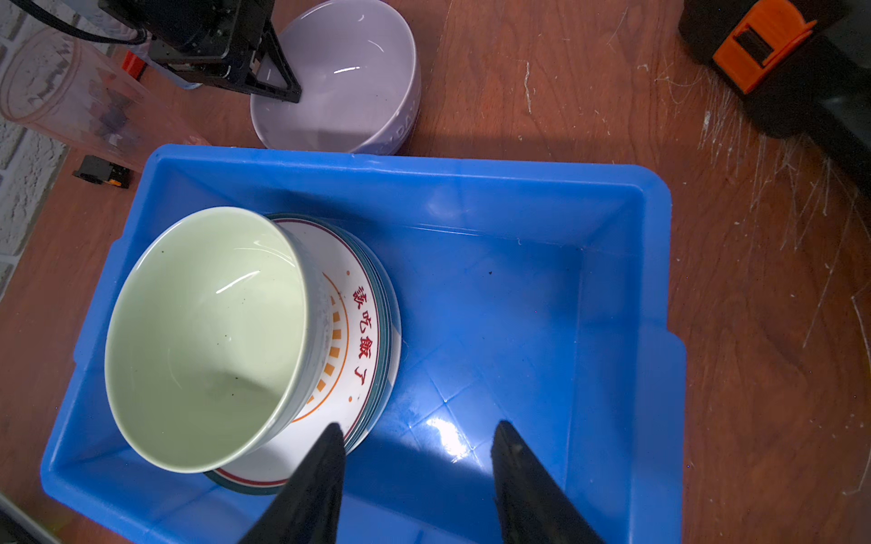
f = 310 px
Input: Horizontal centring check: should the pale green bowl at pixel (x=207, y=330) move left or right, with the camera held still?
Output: right
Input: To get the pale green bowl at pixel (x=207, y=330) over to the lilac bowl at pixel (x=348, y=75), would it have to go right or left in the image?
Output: right
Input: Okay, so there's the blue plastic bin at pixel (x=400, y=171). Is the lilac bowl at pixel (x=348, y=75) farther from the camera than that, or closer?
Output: farther
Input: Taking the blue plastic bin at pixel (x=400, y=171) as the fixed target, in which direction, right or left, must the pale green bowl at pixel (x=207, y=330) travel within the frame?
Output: right
